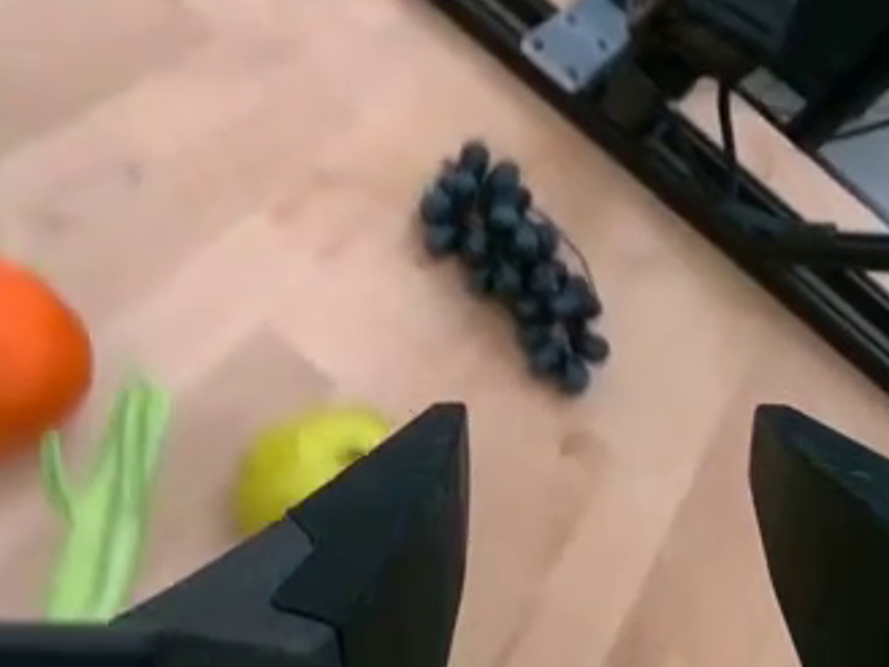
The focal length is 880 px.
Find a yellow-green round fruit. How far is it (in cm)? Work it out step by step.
Position in the image: (299, 454)
Opposite edges: (234, 503), (358, 410)
Size in pixels = √((358 - 234)² + (503 - 410)²) = 155 px
Actual size ≈ 6.1 cm
Depth = focal length × actual size / size in pixels = 880 × 6.1 / 155 = 34.6 cm
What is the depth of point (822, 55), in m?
1.778
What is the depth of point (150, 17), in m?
0.495
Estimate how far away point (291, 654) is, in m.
0.053
